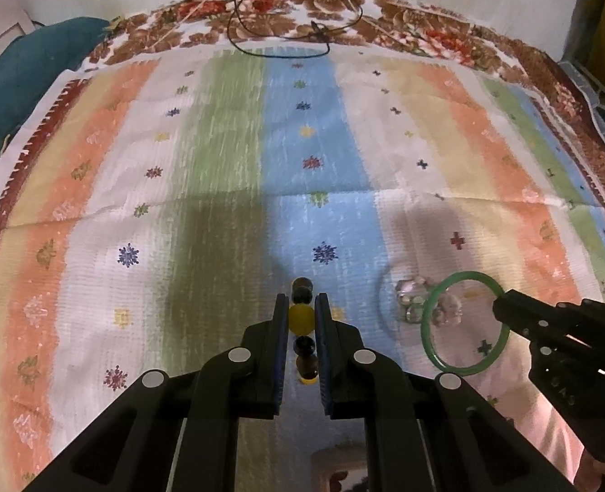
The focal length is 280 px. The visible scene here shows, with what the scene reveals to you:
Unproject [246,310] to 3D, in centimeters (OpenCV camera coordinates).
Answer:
(-4.6, 5.4, 22.5)

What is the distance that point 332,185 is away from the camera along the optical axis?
29.3 cm

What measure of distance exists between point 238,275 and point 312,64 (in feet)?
1.34

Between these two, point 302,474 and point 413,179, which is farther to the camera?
point 413,179

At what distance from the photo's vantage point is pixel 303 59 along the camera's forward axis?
0.44 m

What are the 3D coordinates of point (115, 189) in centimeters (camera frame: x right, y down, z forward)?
(-22.2, -6.5, 27.3)

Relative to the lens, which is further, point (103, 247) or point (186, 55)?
point (186, 55)

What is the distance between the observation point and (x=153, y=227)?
252mm

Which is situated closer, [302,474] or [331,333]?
[331,333]

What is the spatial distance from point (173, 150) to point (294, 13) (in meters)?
0.55

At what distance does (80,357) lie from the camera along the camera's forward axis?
180 mm

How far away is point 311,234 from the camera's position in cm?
26.5

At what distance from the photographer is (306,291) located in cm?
13.0

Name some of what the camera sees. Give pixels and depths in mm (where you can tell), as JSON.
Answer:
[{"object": "black cord", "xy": [280, 56]}, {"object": "clear crystal bead bracelet", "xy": [410, 295]}, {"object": "striped cloth", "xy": [215, 172], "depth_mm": 293}, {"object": "small box", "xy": [342, 481]}, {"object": "teal cushion", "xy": [2, 91]}]

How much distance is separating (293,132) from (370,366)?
316 mm

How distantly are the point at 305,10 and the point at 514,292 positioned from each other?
0.77 meters

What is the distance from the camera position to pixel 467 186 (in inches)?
12.11

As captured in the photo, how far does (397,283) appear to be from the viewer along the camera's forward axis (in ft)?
0.80
